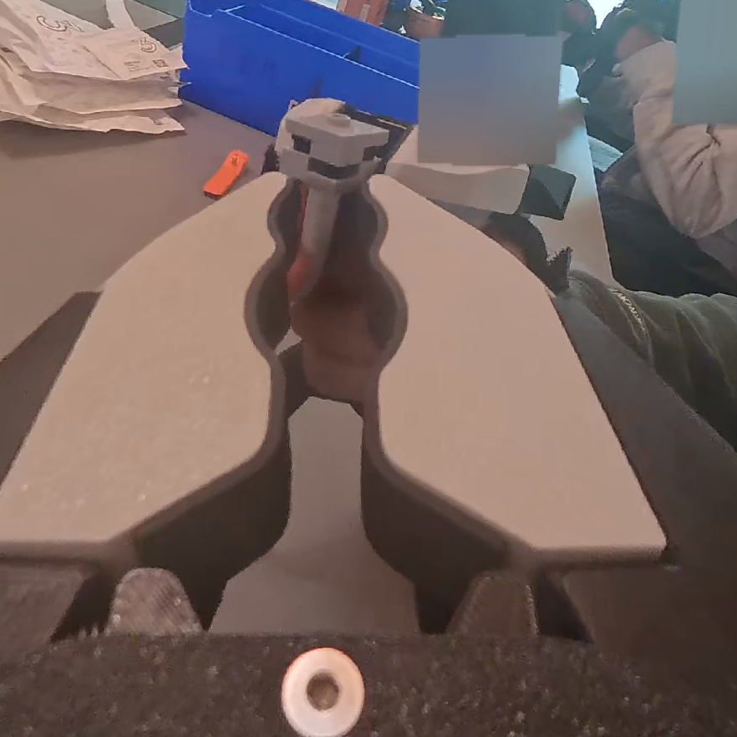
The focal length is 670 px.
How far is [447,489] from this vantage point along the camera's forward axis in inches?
2.86

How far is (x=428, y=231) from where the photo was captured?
0.349ft

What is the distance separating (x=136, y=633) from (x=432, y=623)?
276 millimetres

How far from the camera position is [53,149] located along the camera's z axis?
48.6cm

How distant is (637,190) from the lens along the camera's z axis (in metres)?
0.99

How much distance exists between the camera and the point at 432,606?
0.32m

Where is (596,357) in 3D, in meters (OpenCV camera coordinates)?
(0.029, -0.002, 0.088)

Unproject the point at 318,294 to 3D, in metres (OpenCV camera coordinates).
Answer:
(-0.017, -0.027, 0.226)

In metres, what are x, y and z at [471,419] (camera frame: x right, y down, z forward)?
(0.012, 0.005, 0.079)

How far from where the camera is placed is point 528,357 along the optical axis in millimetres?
87

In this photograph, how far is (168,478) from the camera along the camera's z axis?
0.07 metres

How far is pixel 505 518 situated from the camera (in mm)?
71

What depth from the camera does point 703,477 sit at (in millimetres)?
76
